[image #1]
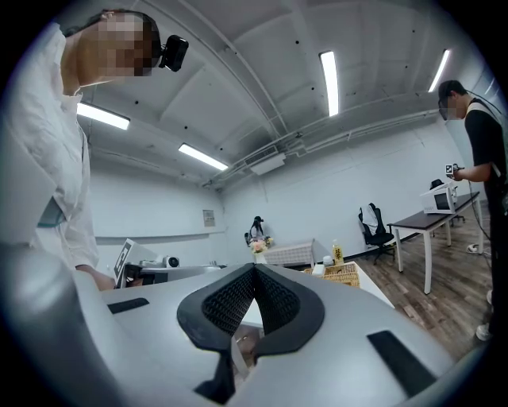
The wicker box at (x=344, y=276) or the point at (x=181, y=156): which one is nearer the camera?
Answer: the wicker box at (x=344, y=276)
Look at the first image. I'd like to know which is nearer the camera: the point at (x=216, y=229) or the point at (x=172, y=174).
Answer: Looks like the point at (x=172, y=174).
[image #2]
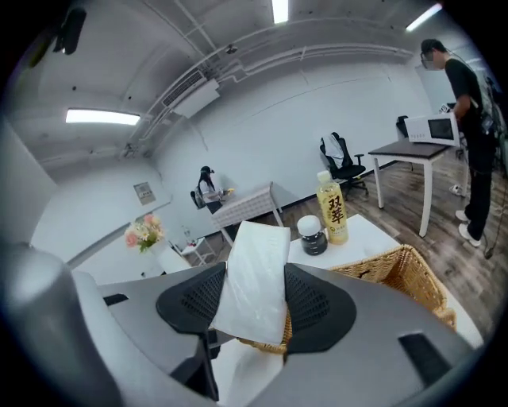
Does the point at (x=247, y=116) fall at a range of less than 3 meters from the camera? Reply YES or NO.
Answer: YES.
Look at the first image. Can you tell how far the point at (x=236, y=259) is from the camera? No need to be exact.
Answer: Roughly 3.7 meters.
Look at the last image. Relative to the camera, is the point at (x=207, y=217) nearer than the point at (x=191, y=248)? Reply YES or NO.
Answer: NO.
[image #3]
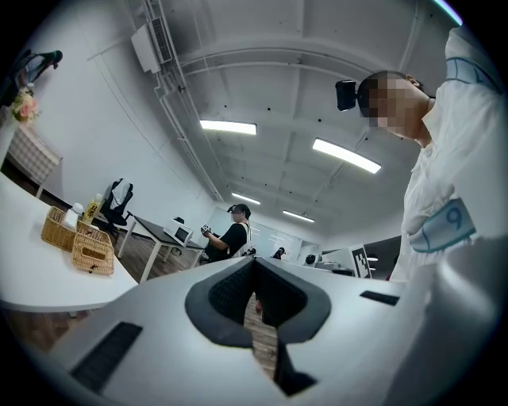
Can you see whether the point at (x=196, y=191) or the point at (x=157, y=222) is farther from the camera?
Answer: The point at (x=196, y=191), it's more distant.
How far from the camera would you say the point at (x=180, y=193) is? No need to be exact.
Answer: It's about 3.6 meters away.
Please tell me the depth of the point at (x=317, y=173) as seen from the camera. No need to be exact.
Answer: About 3.2 meters from the camera.
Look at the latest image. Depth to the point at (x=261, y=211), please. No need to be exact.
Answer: I'd estimate 5.7 meters.
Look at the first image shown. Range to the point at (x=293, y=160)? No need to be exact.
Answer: Its depth is about 3.2 meters.
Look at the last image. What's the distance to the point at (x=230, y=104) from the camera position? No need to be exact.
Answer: It's roughly 2.3 meters from the lens.
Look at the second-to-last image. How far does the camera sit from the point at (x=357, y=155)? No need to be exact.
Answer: It's roughly 1.6 meters from the lens.
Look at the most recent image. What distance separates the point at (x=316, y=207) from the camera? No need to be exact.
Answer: 4.7 meters.
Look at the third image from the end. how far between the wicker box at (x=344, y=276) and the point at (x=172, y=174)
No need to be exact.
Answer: My estimate is 3.6 meters.
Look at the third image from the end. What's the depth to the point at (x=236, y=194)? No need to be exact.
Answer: About 4.0 meters.
